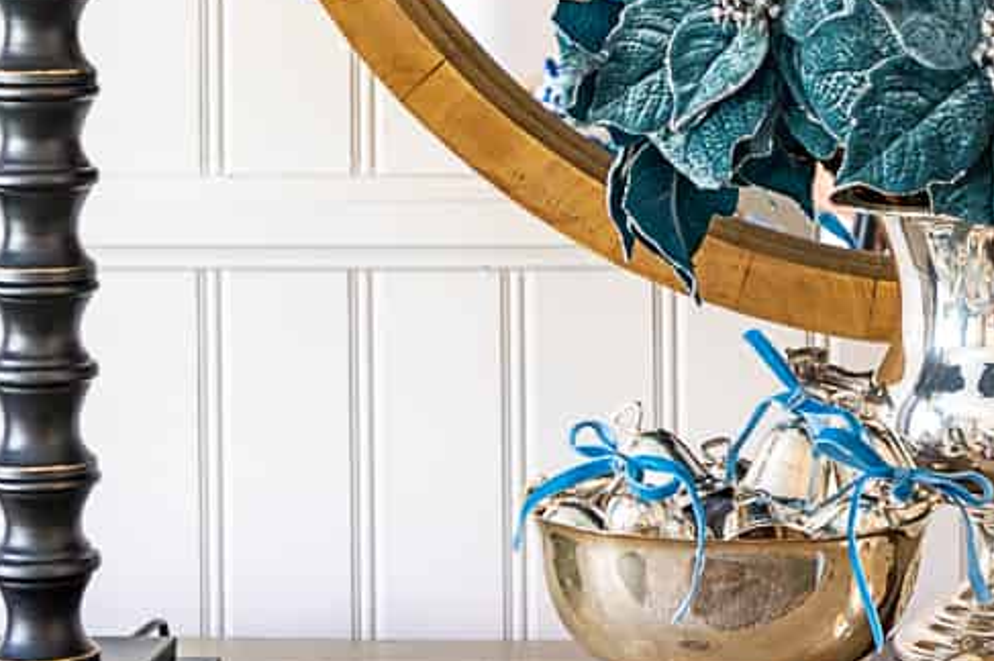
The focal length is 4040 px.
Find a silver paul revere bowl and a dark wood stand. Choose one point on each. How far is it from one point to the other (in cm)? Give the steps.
Silver paul revere bowl: at (727, 619), depth: about 202.1 cm
Dark wood stand: at (43, 388), depth: about 211.0 cm
Difference in the image plane: about 37.8 cm
Depth difference = 211.0 - 202.1 = 8.9 cm
Distance = sqrt(difference in the image plane^2 + depth difference^2) = sqrt(37.8^2 + 8.9^2) = 38.8 cm
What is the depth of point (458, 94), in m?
2.327
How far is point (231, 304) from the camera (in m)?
2.415
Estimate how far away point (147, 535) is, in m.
2.412
